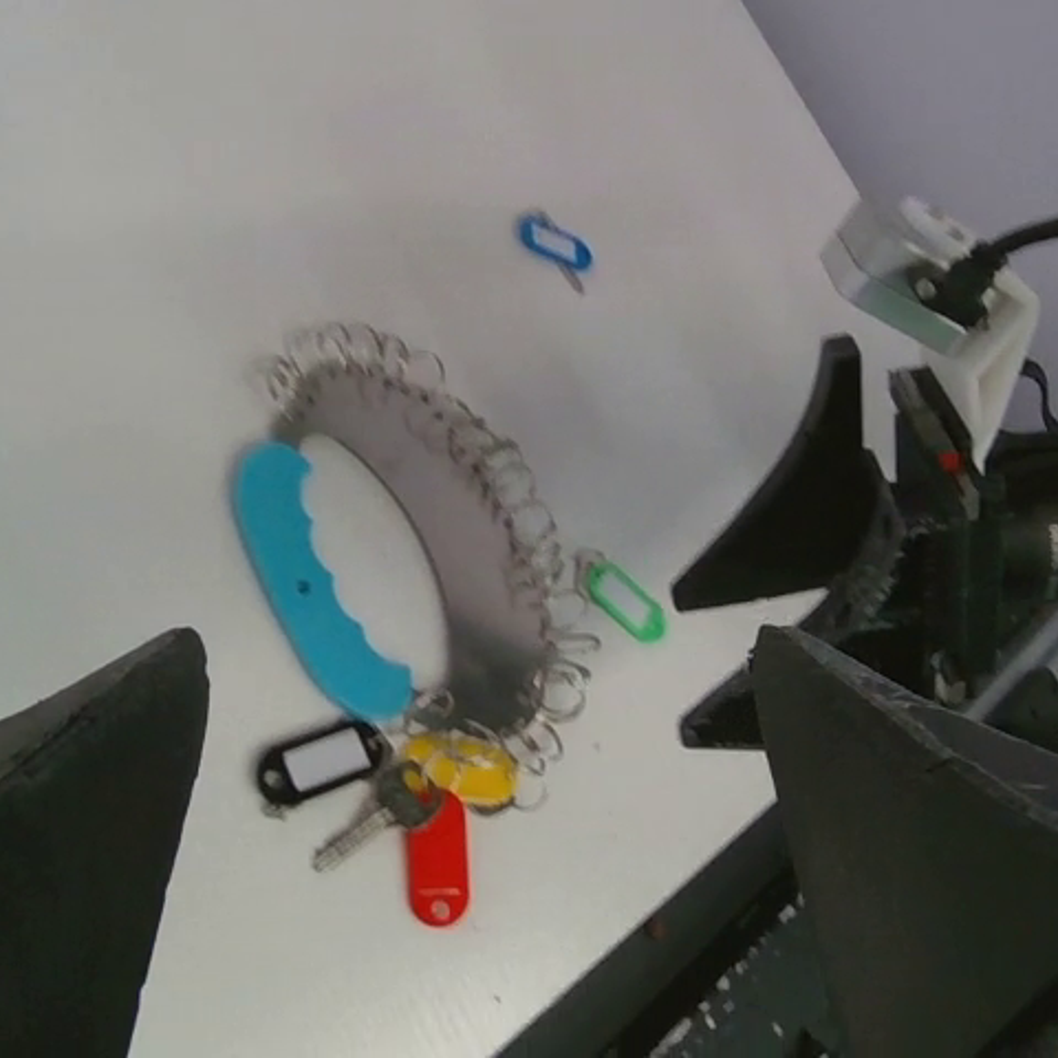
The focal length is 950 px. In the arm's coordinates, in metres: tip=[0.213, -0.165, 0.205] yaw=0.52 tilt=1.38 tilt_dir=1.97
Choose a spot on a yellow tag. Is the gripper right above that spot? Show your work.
Yellow tag: pixel (468, 765)
Spot straight below the gripper: (160, 832)
Gap right in the image ≈ 0.110 m
Gap up in the image ≈ 0.034 m
Image right, in the arm's axes = (cos(yaw), sin(yaw)) = (cos(0.52), sin(0.52)) = (0.868, 0.497)
Image up, in the arm's axes = (-sin(yaw), cos(yaw)) = (-0.497, 0.868)
Move = gap right × image right + gap up × image up = 0.110 × (0.868, 0.497) + 0.034 × (-0.497, 0.868) = (0.079, 0.084) m
Target = tip + move = (0.213, -0.165) + (0.079, 0.084) = (0.292, -0.081) m
Length of the move = √(0.079² + 0.084²) = 0.115 m
Lined up (within 0.02 m)? 0.115 ≥ 0.02, so no
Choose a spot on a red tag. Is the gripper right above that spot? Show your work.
Red tag: pixel (435, 843)
Spot straight below the gripper: (160, 832)
Gap right in the image ≈ 0.097 m
Gap up in the image ≈ 0.004 m
Image right, in the arm's axes = (cos(yaw), sin(yaw)) = (cos(0.52), sin(0.52)) = (0.868, 0.497)
Image up, in the arm's axes = (-sin(yaw), cos(yaw)) = (-0.497, 0.868)
Move = gap right × image right + gap up × image up = 0.097 × (0.868, 0.497) + 0.004 × (-0.497, 0.868) = (0.082, 0.052) m
Target = tip + move = (0.213, -0.165) + (0.082, 0.052) = (0.295, -0.113) m
Length of the move = √(0.082² + 0.052²) = 0.097 m
Lined up (within 0.02 m)? 0.097 ≥ 0.02, so no
